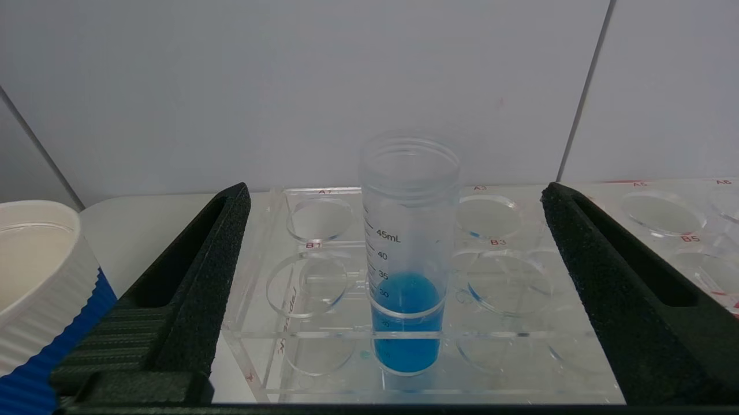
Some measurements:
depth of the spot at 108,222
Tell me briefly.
The distance between the lens and the spot at 108,222 is 29.9 centimeters.

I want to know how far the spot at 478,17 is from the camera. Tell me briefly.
The distance between the lens and the spot at 478,17 is 22.2 centimeters.

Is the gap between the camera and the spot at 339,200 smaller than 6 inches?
No.

